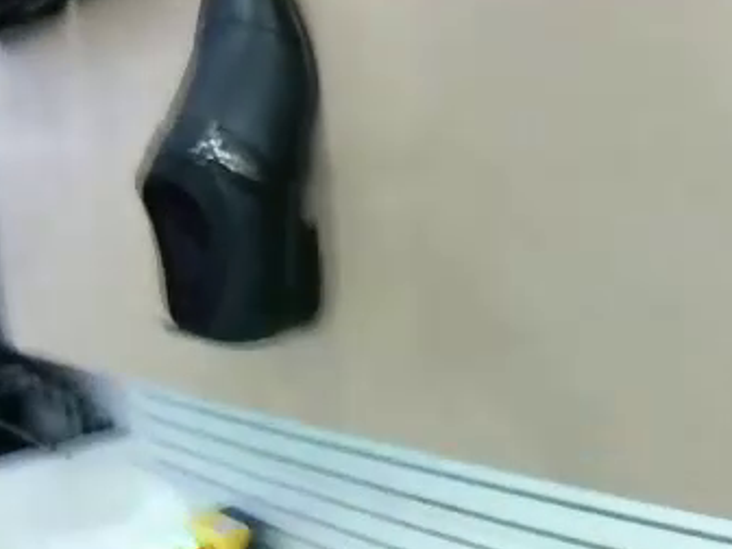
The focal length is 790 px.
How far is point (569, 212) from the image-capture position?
1.292ft

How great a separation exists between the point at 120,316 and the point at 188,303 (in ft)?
0.933

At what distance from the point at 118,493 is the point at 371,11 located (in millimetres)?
874

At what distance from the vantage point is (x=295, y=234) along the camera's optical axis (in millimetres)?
508

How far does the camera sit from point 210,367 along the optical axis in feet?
2.149

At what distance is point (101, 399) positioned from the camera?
2.916 m

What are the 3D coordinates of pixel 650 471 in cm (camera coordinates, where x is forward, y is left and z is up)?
(37.9, -14.5, -10.0)

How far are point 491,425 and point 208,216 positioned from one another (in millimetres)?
215

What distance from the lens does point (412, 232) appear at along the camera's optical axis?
474 mm

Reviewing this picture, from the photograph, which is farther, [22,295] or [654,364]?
[22,295]

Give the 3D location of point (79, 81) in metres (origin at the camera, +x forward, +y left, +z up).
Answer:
(0.767, 0.296, 0.201)

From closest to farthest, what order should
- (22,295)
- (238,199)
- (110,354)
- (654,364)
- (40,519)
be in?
(654,364), (238,199), (110,354), (22,295), (40,519)

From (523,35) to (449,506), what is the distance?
425mm

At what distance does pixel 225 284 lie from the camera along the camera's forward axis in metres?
0.493

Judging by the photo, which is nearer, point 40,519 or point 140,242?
point 140,242

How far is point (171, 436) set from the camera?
3.322 ft

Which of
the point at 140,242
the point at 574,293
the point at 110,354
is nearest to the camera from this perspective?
the point at 574,293

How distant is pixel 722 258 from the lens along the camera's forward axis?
0.339 m

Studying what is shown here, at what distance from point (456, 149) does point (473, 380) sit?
5.25 inches

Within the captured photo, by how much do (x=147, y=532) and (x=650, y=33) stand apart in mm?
841

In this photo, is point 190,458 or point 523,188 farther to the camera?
point 190,458

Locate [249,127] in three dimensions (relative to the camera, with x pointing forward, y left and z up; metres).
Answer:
(0.488, 0.074, 0.092)

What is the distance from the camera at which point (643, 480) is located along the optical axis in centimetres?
38.2
